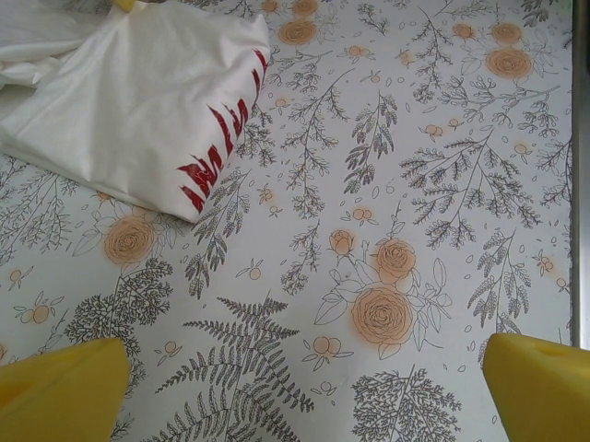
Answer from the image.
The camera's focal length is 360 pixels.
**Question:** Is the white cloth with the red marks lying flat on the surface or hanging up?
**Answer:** It is lying on the surface.

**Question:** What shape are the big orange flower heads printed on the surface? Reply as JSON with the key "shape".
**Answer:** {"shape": "round"}

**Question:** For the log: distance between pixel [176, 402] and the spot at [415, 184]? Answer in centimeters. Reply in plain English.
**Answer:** They're about 22.3 cm apart.

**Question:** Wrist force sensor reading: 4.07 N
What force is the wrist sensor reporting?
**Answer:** 4.07 N

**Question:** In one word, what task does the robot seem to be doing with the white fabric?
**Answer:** Folding

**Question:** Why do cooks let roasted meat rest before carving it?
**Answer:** So it keeps its juices

